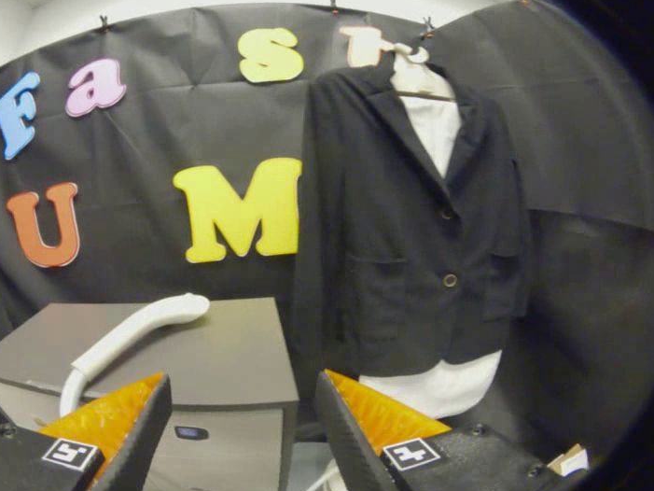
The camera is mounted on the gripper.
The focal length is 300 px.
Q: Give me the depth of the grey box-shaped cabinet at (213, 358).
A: Depth: 36.9 cm.
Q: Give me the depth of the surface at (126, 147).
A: Depth: 67.8 cm.
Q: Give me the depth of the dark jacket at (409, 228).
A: Depth: 47.2 cm.
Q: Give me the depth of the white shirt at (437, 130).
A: Depth: 46.8 cm.
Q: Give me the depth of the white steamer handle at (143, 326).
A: Depth: 34.8 cm.
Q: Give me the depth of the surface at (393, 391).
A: Depth: 50.3 cm.
